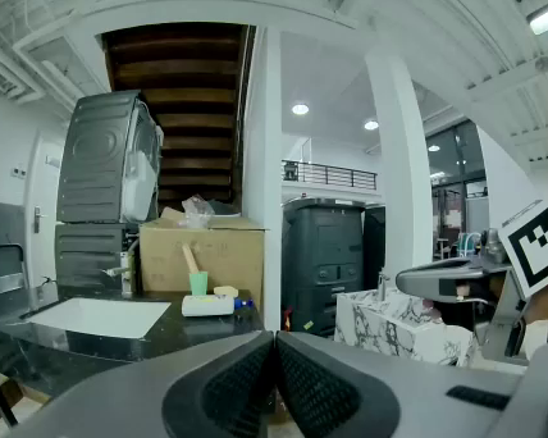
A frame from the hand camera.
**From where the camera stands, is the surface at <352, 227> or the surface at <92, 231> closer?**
The surface at <92, 231>.

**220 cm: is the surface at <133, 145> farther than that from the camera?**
No.

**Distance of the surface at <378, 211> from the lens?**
147 cm.

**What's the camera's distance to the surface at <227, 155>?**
238 cm.

